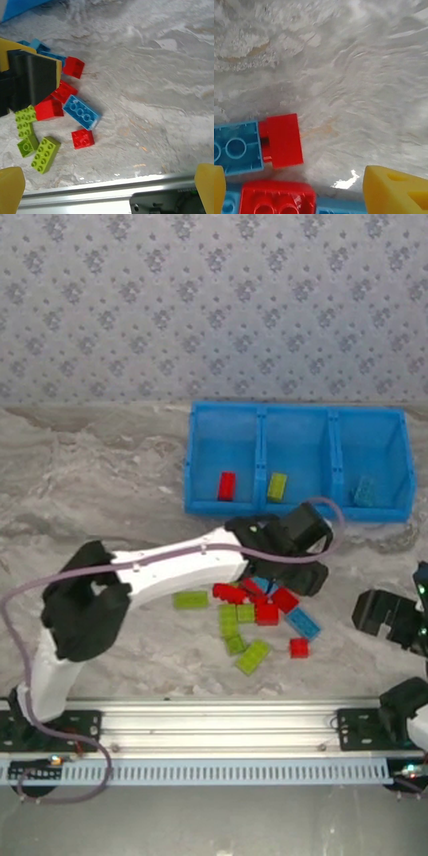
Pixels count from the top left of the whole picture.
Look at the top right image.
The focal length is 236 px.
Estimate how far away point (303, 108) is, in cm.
17.9
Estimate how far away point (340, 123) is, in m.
0.182
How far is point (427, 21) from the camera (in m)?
0.198
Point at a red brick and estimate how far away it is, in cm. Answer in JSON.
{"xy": [275, 207], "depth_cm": 15.1}
